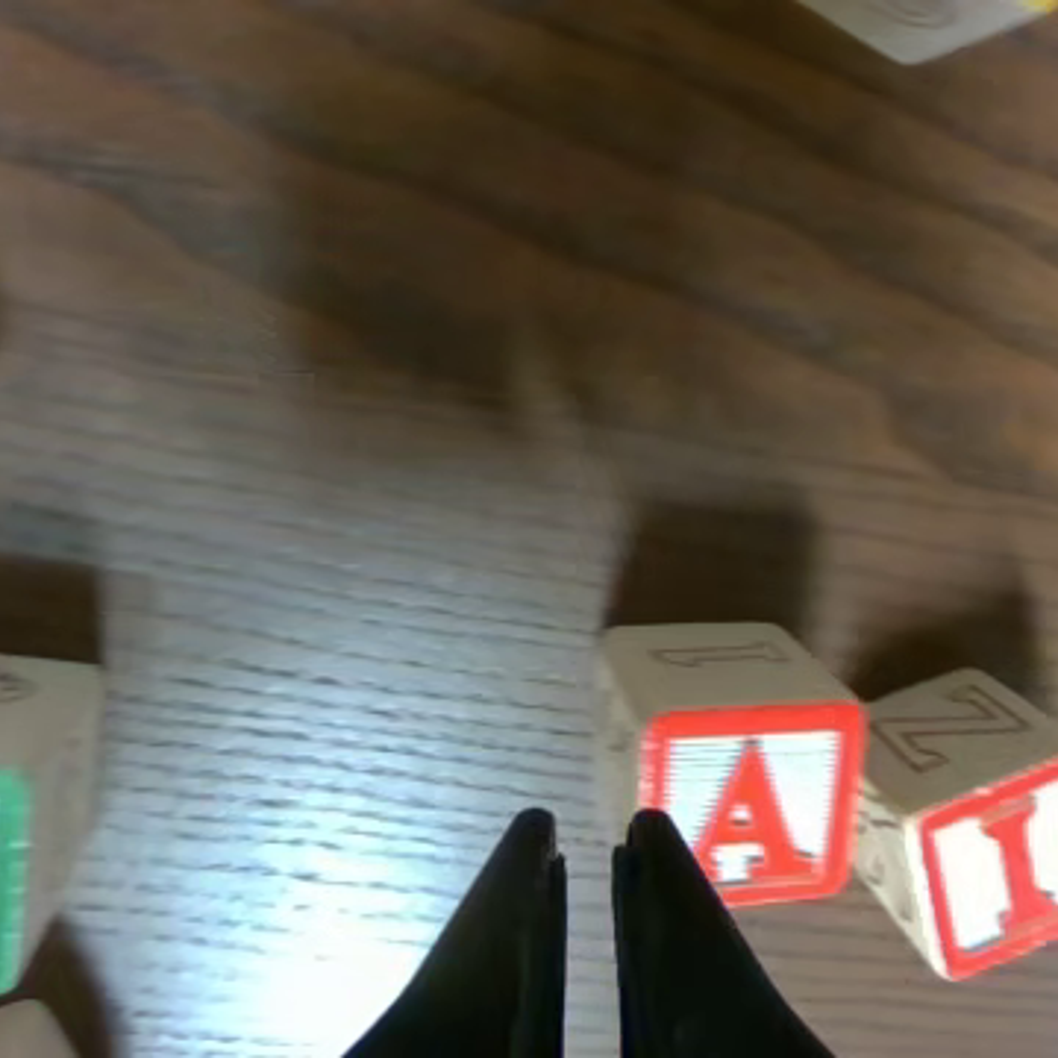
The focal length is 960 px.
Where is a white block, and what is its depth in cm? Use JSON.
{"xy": [983, 812], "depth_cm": 13.1}
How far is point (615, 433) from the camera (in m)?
0.138
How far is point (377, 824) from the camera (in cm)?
14.7
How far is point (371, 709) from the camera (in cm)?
14.2
